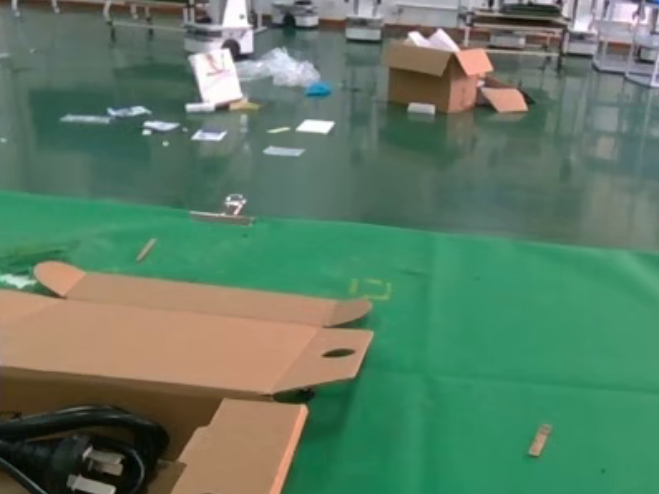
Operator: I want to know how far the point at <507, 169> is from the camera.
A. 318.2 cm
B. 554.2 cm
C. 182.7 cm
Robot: A.
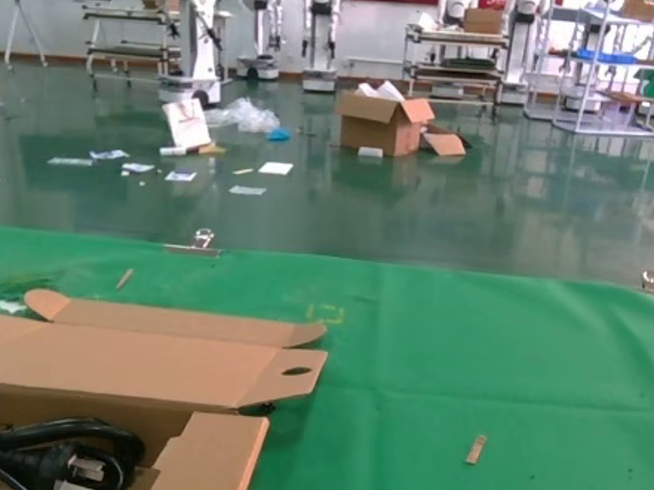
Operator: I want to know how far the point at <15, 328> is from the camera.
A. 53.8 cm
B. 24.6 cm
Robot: A.
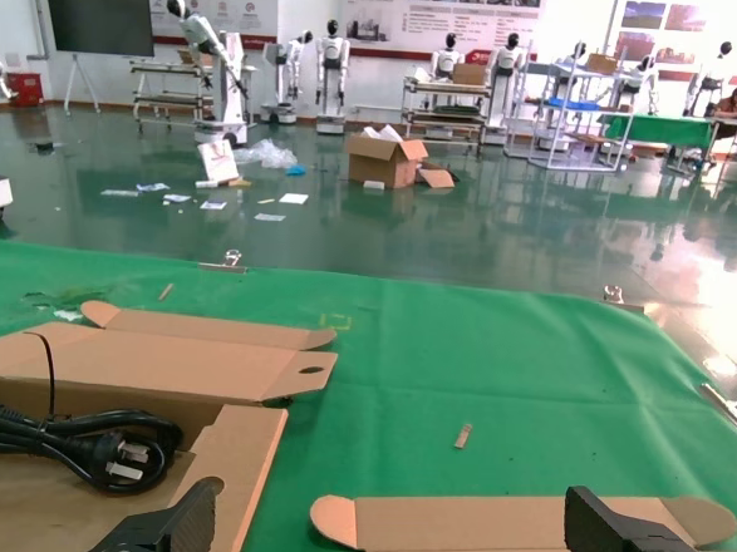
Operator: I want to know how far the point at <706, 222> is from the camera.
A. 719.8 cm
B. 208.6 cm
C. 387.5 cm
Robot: C.
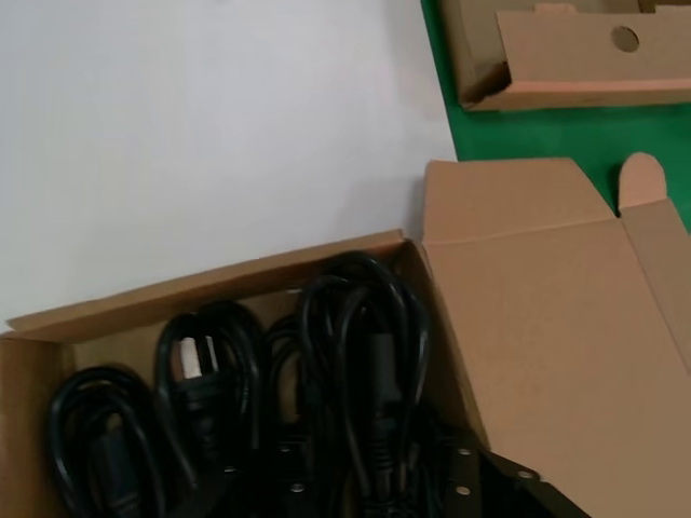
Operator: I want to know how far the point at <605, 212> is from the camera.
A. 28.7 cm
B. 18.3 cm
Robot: A.
